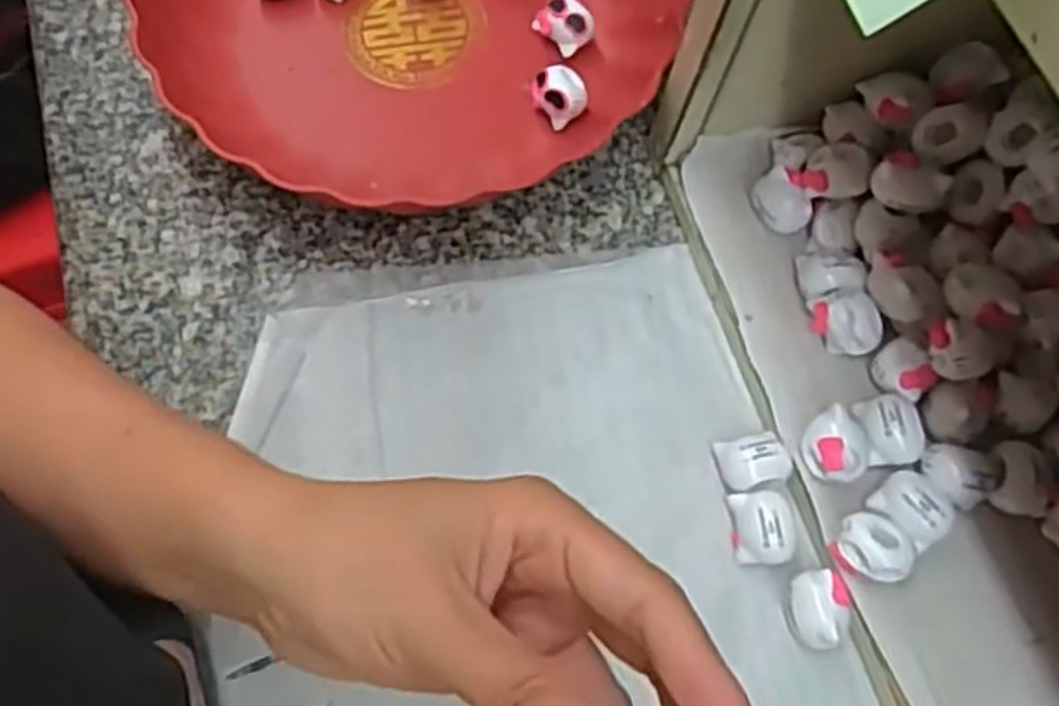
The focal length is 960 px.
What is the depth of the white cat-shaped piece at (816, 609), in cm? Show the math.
Opposite edges: (820, 568), (820, 651)
True span ≈ 2.9 cm
Apparent span = 651 - 568 = 83 px
Depth = focal length * true span / apparent span = 960 * 2.9 / 83 = 33.5 cm
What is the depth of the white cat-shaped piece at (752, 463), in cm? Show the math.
Opposite edges: (717, 472), (790, 454)
True span ≈ 2.8 cm
Apparent span = sqrt((790 - 717)^2 + (472 - 454)^2) = 75 px
Depth = focal length * true span / apparent span = 960 * 2.8 / 75 = 35.8 cm
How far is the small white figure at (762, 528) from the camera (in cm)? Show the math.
Opposite edges: (765, 489), (765, 568)
True span ≈ 2.9 cm
Apparent span = 568 - 489 = 79 px
Depth = focal length * true span / apparent span = 960 * 2.9 / 79 = 35.2 cm
